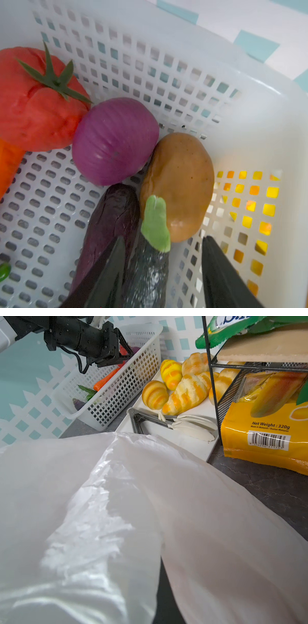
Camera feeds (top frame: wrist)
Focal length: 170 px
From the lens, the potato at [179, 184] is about 13 centimetres away.
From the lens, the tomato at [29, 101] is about 11 centimetres away.
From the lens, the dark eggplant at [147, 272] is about 11 centimetres away.
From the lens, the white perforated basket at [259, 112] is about 12 centimetres away.
